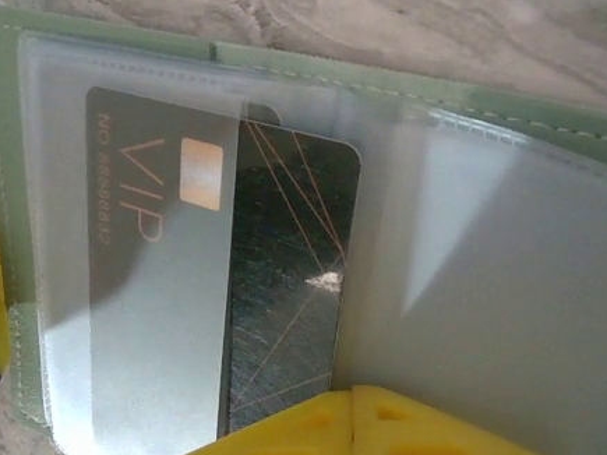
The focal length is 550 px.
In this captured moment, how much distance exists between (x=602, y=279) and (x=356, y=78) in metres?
0.046

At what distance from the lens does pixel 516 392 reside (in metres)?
0.082

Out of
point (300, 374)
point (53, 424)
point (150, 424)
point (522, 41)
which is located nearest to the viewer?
point (522, 41)

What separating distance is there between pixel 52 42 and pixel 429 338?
0.312 feet

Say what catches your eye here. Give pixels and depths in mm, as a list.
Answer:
- black credit card [264,279]: 98 mm
- pale-green card holder [109,41]: 109 mm

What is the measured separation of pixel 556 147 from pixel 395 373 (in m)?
0.045

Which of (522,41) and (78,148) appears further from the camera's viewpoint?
(78,148)

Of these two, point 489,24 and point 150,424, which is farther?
point 150,424

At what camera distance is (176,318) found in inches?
4.44

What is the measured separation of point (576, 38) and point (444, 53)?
0.058 feet

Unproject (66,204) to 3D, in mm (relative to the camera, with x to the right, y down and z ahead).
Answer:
(-52, -5, 123)

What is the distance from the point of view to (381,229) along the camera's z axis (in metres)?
0.086

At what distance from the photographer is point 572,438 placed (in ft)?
0.260

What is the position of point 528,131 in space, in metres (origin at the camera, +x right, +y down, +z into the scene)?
(0.031, -0.013, 0.073)

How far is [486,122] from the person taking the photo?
0.075 metres

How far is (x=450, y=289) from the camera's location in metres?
0.083

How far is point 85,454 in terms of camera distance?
14.5 cm

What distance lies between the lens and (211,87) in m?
0.095
